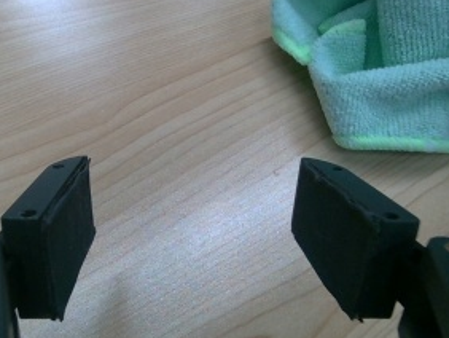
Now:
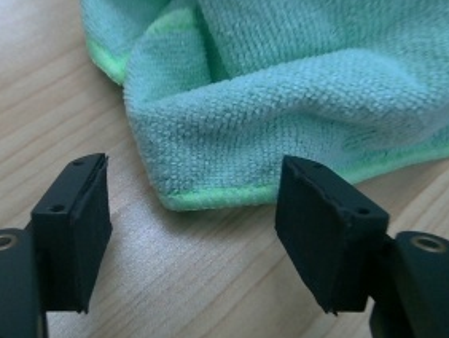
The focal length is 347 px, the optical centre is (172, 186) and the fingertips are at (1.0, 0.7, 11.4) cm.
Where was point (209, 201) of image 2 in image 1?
[379, 143]
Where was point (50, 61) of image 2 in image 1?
[236, 53]
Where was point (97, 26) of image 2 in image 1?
[288, 22]
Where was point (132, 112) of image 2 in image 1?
[326, 80]
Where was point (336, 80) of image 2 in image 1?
out of view
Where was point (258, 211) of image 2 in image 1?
[410, 158]
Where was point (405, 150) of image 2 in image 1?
out of view
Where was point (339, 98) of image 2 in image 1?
out of view
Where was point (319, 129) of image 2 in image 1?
out of view
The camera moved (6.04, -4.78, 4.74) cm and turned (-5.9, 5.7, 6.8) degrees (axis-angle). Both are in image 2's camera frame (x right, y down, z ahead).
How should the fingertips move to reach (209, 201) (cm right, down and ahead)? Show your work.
Same point in image 1: (379, 143)
Lens distortion: small
Without the rotation = (379, 143) rotated by (5.9, -5.7, -6.8) degrees = (330, 88)
Disparity in x = 330 - 209 = 121 px
Pixels from centre = 330 - 172 = 158 px
Depth = (focal length * move right - pixels from centre * move ahead) / disparity = (347 * 6.04 - 158 * 4.74) / 121 = (2095.88 - 748.92) / 121 = 1346.96 / 121 = 11.1 cm
Right of the camera = (x - centre x) * depth / focal length = (209 - 172) * 11.1 / 347 = 1.2 cm
Down from the camera = (y - centre y) * depth / focal length = (201 - 186) * 11.1 / 347 = 0.5 cm
Offset = (right, down, depth) - fingertips = (1.2, 0.5, 11.1) - (1.0, 0.7, 11.4) = (0.2, -0.2, -0.3) cm
Is that point where the fingertips would close? yes
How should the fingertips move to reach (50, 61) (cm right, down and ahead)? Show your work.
Same point in image 1: (236, 53)
Lens distortion: small
Without the rotation = (236, 53) rotated by (5.9, -5.7, -6.8) degrees = (184, 7)
Disparity in x = 184 - 50 = 134 px
Pixels from centre = 184 - 172 = 12 px
Depth = (focal length * move right - pixels from centre * move ahead) / disparity = (347 * 6.04 - 12 * 4.74) / 134 = (2095.88 - 56.88) / 134 = 2039 / 134 = 15.2 cm
Right of the camera = (x - centre x) * depth / focal length = (50 - 172) * 15.2 / 347 = -5.3 cm
Down from the camera = (y - centre y) * depth / focal length = (61 - 186) * 15.2 / 347 = -5.5 cm
Offset = (right, down, depth) - fingertips = (-5.3, -5.5, 15.2) - (1.0, 0.7, 11.4) = (-6.3, -6.2, 3.8) cm
Is that point where the fingertips would close? no
